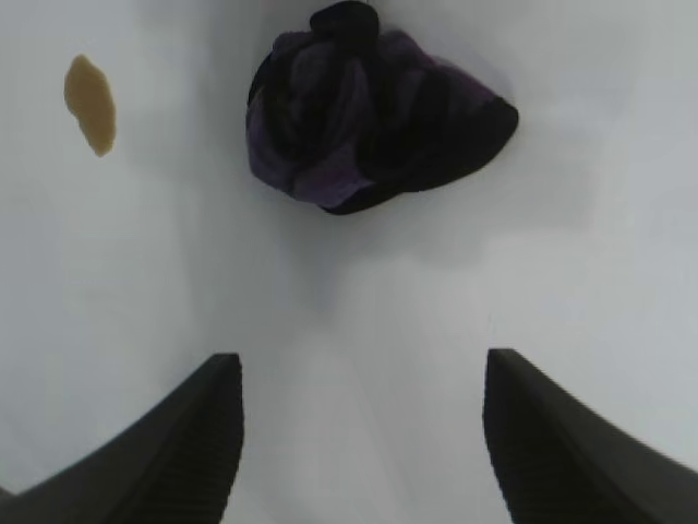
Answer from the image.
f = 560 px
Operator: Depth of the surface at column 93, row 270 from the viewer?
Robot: Roughly 29.0 centimetres.
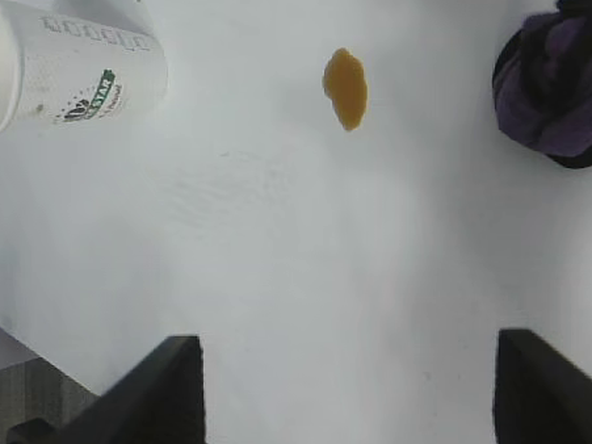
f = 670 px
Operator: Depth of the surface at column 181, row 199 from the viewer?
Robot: Roughly 47.0 centimetres.
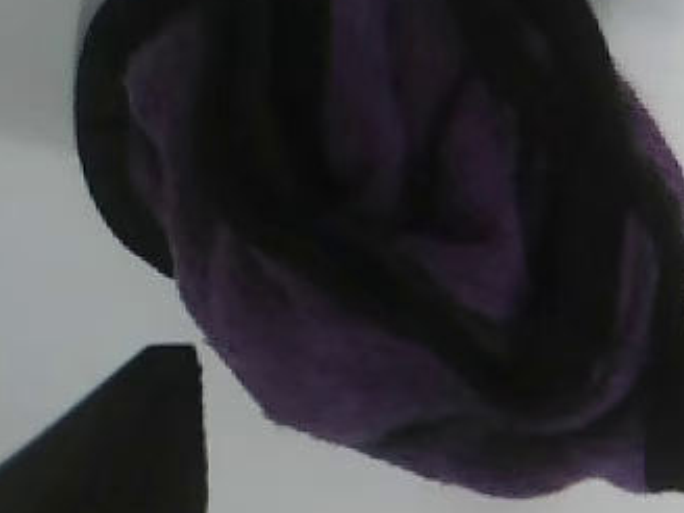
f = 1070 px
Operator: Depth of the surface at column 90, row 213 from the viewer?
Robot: Roughly 19.9 centimetres.
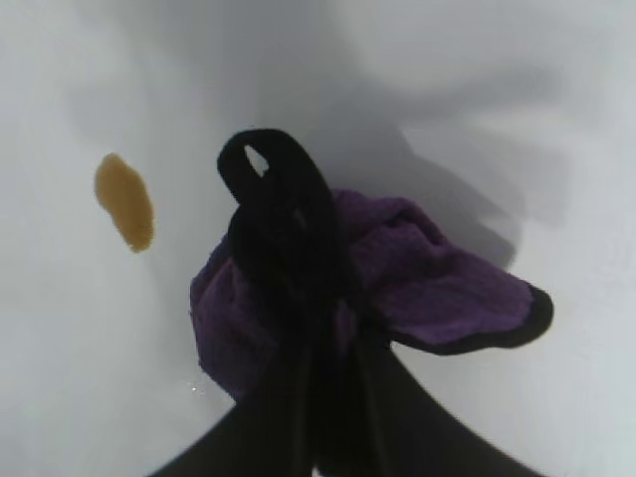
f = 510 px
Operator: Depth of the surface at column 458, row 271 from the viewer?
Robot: Roughly 13.3 centimetres.
